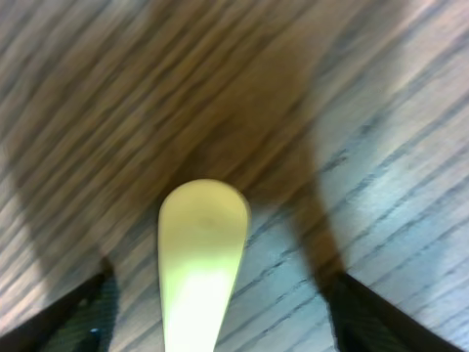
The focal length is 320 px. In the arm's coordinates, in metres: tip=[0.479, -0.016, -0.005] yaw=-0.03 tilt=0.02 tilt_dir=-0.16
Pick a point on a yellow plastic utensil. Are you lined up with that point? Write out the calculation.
Yellow plastic utensil: at (202, 255)
Spot straight below the gripper: (217, 291)
Offset right in the picture ~ -0.004 m
Offset up in the picture ~ 0.017 m
Picture right, in the arm's axes = (cos(yaw), sin(yaw)) = (cos(-0.03), sin(-0.03)) = (1.000, -0.030)
Picture up, in the arm's axes = (-sin(yaw), cos(yaw)) = (0.030, 1.000)
Move = offset right * picture right + offset up * picture up = -0.004 * (1.000, -0.030) + 0.017 * (0.030, 1.000) = (-0.003, 0.017) m
New position = tip + move = (0.479, -0.016) + (-0.003, 0.017) = (0.476, 0.001) m
Length of the move = sqrt((-0.003)**2 + 0.017**2) = 0.017 m
Lined up (within 0.02 m)? 0.017 < 0.02, so yes
